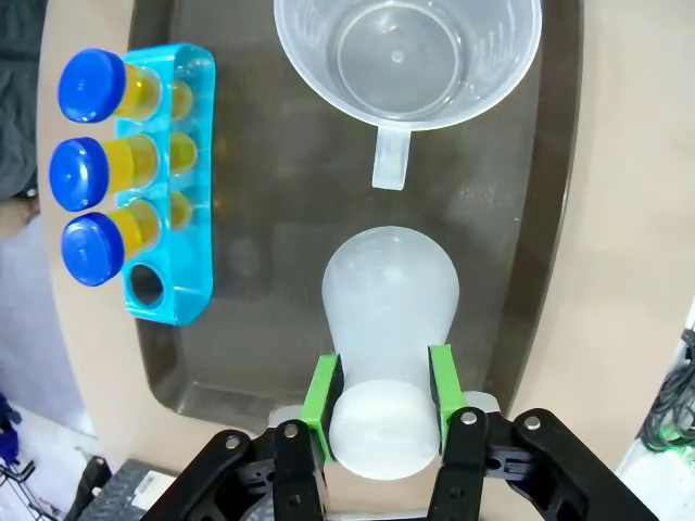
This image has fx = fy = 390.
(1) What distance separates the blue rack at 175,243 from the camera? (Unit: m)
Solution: 0.216
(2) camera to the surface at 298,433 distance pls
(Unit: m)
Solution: 0.106
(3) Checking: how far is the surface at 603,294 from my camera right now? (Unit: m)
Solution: 0.265
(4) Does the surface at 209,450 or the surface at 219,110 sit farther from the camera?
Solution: surface at 219,110
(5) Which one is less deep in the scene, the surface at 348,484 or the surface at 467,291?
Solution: surface at 467,291
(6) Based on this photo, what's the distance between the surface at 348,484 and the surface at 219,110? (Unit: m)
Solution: 0.348
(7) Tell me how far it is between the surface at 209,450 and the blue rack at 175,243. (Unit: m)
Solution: 0.148
